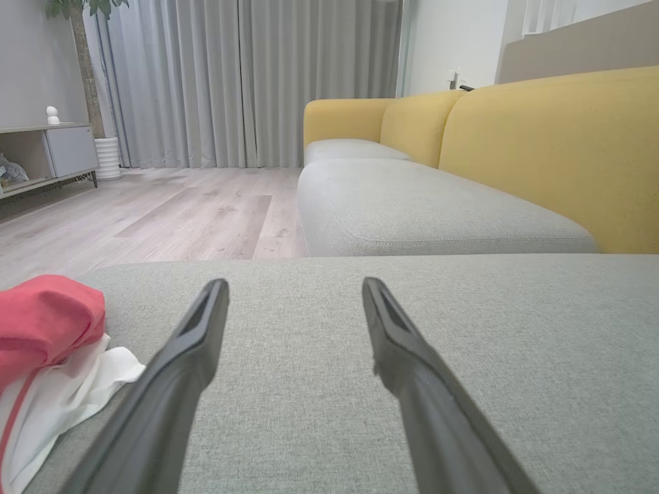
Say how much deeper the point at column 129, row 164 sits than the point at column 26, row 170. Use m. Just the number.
1.48
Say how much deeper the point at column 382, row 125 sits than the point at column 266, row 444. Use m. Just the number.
2.59
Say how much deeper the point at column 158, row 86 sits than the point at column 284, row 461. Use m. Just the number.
3.11
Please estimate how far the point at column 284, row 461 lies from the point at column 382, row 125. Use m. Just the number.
2.86
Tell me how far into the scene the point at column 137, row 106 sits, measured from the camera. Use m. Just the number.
3.32
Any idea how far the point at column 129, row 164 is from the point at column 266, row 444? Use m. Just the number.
4.09
